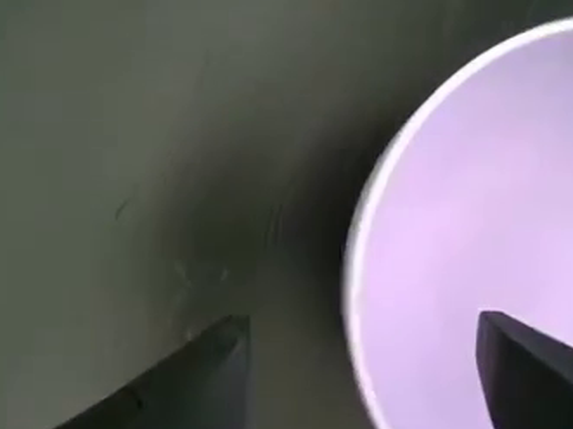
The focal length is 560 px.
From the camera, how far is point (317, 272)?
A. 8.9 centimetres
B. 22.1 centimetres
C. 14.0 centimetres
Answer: B
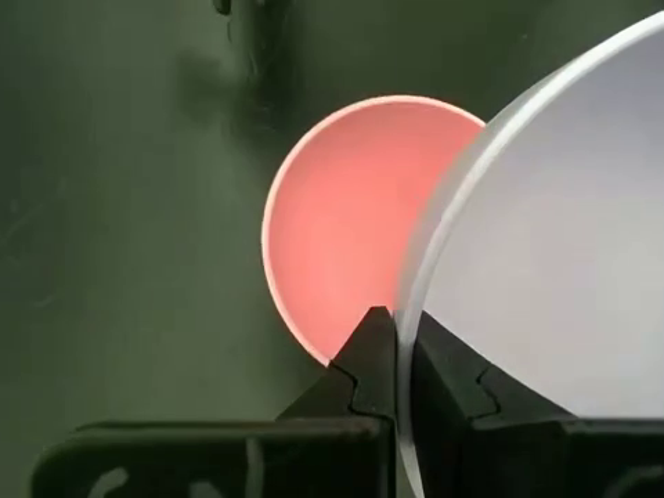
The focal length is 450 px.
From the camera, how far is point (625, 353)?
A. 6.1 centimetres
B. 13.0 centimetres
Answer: B
